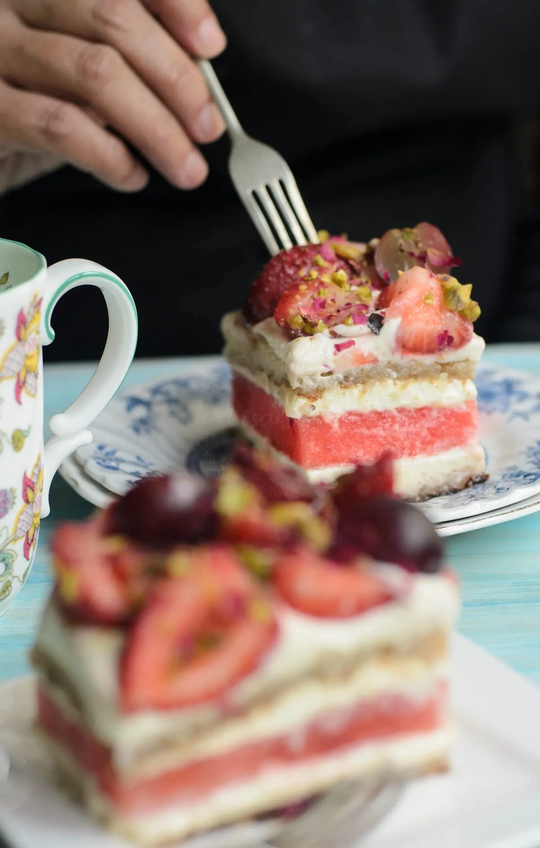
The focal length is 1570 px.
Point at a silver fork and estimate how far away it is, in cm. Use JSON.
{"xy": [262, 180], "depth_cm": 50.3}
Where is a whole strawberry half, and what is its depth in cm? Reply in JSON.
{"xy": [277, 281], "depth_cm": 47.5}
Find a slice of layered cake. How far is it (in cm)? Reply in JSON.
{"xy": [362, 361], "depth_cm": 45.4}
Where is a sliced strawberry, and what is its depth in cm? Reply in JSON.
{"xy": [195, 637], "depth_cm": 28.5}
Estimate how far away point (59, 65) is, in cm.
48.1
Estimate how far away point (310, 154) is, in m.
0.620
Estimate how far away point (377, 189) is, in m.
0.630
